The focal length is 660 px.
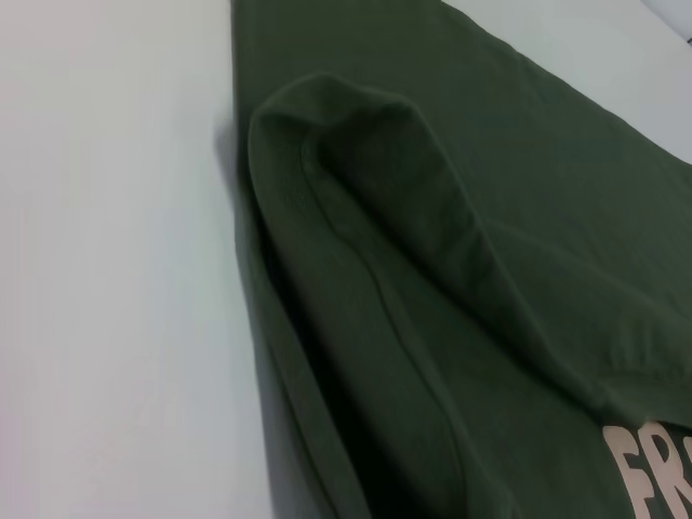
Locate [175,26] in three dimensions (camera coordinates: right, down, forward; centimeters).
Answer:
(-6.6, -9.6, 26.8)

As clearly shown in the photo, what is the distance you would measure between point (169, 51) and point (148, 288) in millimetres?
111

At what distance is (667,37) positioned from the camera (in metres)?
0.933

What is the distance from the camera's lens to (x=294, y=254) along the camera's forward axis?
23.3 centimetres

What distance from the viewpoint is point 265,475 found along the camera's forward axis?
184mm

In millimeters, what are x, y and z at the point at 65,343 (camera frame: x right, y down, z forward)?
(-70, 20, 170)

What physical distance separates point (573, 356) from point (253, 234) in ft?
0.574

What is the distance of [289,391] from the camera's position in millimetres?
201

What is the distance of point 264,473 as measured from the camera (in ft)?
0.604

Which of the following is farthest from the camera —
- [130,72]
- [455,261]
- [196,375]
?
[455,261]

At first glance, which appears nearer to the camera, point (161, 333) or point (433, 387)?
point (161, 333)

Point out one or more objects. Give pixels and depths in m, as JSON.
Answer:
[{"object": "shirt", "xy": [431, 270], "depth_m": 0.284}]

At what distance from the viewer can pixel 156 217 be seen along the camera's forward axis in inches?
8.24

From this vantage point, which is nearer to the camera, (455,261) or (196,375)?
(196,375)

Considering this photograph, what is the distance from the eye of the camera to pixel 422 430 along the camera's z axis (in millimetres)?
225

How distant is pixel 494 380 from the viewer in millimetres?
270

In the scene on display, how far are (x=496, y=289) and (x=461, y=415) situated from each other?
0.231 ft

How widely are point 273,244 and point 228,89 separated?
7.5 cm
